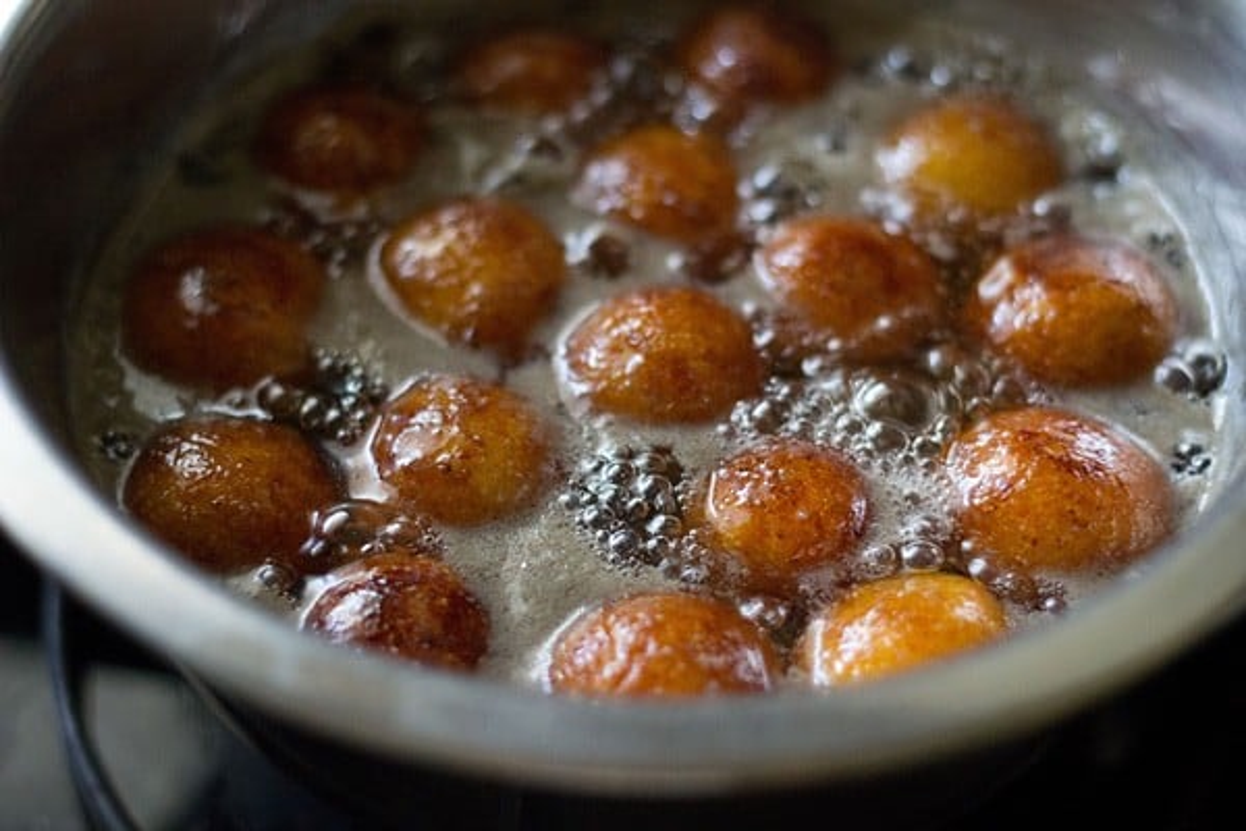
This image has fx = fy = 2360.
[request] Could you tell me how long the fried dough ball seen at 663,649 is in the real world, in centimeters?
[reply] 3.6
